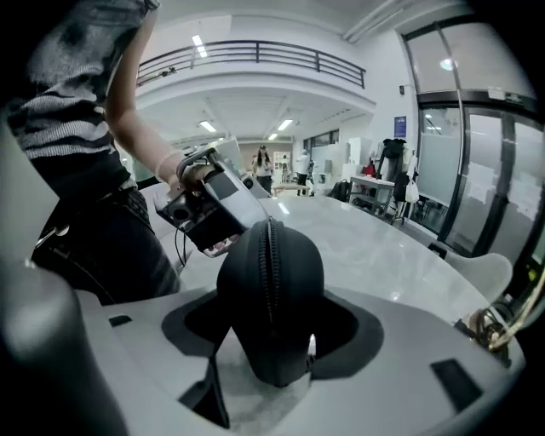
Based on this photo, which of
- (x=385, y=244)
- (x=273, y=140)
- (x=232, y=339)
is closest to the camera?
(x=232, y=339)

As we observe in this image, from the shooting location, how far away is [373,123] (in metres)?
2.072

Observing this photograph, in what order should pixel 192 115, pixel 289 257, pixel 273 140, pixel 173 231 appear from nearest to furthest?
pixel 289 257 → pixel 173 231 → pixel 192 115 → pixel 273 140

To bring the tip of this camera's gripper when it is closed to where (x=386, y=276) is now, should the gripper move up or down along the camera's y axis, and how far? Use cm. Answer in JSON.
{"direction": "down", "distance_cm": 5.9}

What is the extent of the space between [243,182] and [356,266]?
0.277 m

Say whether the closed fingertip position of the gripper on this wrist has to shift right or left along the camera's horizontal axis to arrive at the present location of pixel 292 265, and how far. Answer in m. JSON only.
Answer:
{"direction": "right", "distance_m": 0.022}

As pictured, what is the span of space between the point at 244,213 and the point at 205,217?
0.237ft

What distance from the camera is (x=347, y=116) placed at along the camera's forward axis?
8.805 feet

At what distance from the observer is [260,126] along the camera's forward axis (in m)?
4.267

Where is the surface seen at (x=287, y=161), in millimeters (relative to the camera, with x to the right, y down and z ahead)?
(747, -2826, 5675)

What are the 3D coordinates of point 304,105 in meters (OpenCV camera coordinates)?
(0.864, -3.053, 2.634)

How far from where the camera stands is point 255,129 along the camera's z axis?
180.83 inches

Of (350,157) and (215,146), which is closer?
(215,146)

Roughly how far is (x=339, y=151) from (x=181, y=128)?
4914mm

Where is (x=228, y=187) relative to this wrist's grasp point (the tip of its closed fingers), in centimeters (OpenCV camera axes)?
(-3.3, -8.5, 0.8)

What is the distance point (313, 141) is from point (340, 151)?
8.391 feet

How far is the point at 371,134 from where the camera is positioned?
222.0cm

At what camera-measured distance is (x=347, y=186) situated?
205.4 centimetres

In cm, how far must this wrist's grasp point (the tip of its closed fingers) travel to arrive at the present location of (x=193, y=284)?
18.3

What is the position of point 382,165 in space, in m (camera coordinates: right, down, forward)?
(2.112, -1.065, 1.876)

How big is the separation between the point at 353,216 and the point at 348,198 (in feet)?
6.673

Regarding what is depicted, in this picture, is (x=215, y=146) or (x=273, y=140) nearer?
(x=215, y=146)

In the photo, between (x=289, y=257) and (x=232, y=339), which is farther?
(x=232, y=339)

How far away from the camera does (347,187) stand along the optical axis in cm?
204.8

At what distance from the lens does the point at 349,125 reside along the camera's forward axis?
9.214ft

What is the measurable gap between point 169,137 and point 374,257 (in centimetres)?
579.3

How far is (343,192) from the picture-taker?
2.035 m
